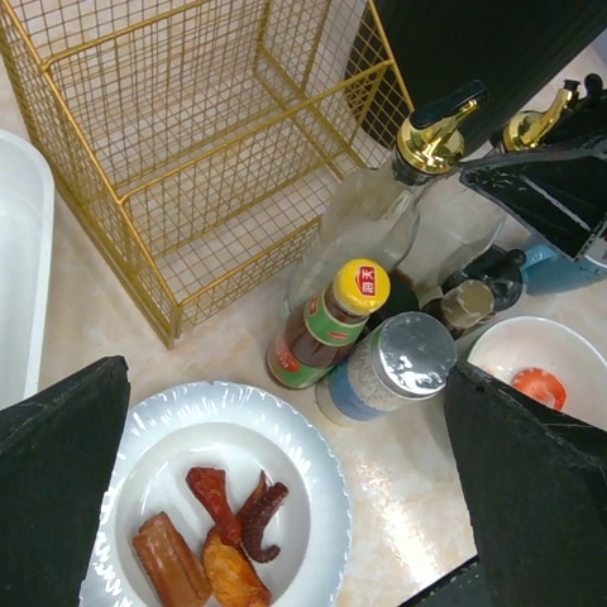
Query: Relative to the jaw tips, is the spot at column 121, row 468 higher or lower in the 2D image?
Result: Lower.
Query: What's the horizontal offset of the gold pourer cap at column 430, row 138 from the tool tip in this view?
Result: Right by 7.4 cm.
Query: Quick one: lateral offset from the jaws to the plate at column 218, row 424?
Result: Left by 5.0 cm.
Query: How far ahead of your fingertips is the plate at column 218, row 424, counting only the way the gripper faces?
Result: 12.6 cm.
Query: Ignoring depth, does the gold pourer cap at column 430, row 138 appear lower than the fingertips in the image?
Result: No.
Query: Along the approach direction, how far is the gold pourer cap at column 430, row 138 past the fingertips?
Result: 15.7 cm.
